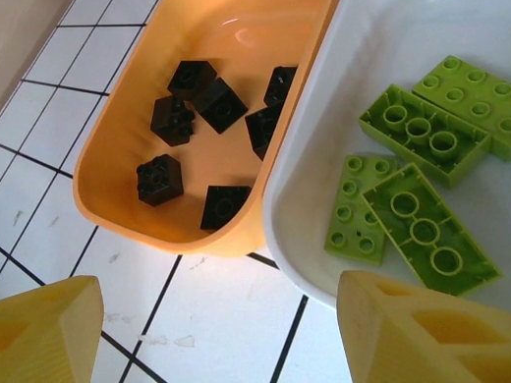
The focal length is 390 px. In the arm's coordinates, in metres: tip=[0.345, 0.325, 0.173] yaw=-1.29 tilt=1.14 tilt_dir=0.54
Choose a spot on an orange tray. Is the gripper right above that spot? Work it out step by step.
Orange tray: pixel (219, 20)
Spot straight below the gripper: (359, 361)
Offset right in the image ≈ -0.061 m
Offset up in the image ≈ 0.294 m
Image right, in the arm's axes = (cos(yaw), sin(yaw)) = (cos(-1.29), sin(-1.29)) = (0.277, -0.961)
Image up, in the arm's axes = (-sin(yaw), cos(yaw)) = (0.961, 0.277)
Move = offset right × image right + offset up × image up = -0.061 × (0.277, -0.961) + 0.294 × (0.961, 0.277) = (0.266, 0.140) m
Target = tip + move = (0.345, 0.325) + (0.266, 0.140) = (0.611, 0.465) m
Distance to move = √(0.266² + 0.140²) = 0.301 m
Lined up (within 0.02 m)? 0.301 ≥ 0.02, so no
